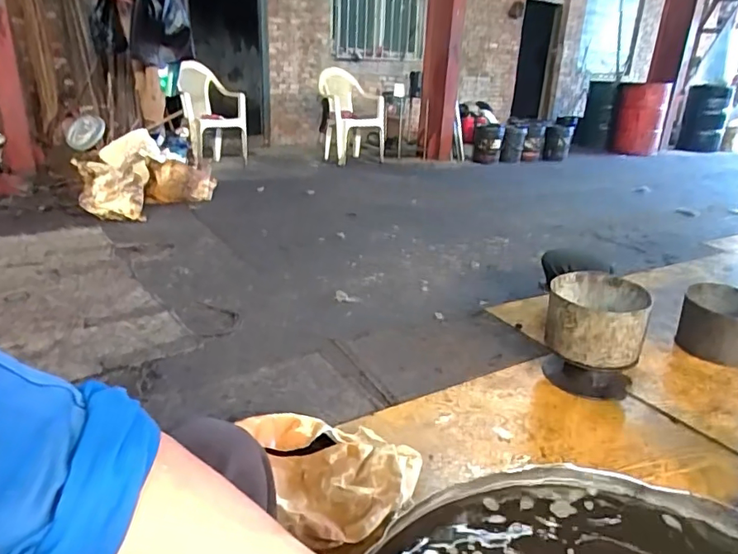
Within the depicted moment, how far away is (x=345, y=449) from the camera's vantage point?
3.543ft

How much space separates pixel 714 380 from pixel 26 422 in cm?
182.6

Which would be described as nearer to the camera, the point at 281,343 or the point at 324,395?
the point at 324,395

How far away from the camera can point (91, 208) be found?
2516 millimetres

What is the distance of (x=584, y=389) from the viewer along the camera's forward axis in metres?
1.55

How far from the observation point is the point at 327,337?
1.82 m

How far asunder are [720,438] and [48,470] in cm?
156.0

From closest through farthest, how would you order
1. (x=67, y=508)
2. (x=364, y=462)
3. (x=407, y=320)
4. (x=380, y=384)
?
(x=67, y=508) → (x=364, y=462) → (x=380, y=384) → (x=407, y=320)

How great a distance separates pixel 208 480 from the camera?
1.133 feet

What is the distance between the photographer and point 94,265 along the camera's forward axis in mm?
2120

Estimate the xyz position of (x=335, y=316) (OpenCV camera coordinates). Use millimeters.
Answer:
(-126, 149, 1961)

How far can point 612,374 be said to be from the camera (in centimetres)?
151.0

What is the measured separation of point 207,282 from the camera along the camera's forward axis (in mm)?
2121

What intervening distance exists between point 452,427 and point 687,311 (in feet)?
3.25

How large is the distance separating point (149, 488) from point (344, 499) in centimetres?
76.6

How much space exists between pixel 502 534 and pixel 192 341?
134.4 centimetres

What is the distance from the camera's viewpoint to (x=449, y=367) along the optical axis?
1593 mm

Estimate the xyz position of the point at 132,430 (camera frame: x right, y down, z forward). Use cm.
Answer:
(-14.2, 9.3, 31.7)

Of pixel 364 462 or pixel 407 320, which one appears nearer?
pixel 364 462

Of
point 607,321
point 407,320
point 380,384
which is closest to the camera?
point 607,321

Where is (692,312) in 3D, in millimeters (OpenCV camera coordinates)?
(1096, 123, 1759)

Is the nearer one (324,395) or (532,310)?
(324,395)

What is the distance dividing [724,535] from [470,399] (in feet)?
2.96
